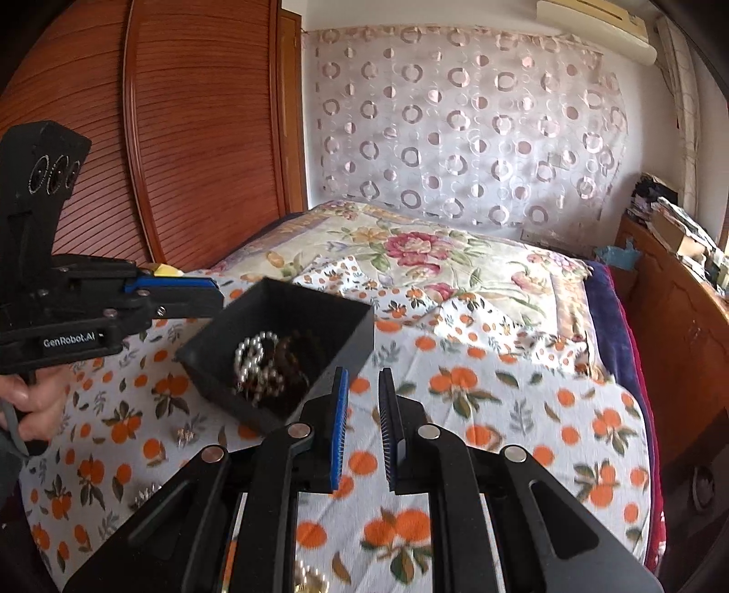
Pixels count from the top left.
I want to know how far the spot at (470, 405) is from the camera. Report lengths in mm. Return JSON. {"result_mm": 218}
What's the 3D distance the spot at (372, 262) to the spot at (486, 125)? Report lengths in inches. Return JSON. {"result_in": 53.4}
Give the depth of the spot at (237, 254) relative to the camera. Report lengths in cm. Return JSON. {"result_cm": 91.6}
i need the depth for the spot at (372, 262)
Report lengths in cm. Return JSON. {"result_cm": 99.3}
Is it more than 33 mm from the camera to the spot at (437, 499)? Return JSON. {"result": true}
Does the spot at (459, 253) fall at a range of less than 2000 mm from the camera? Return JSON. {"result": true}
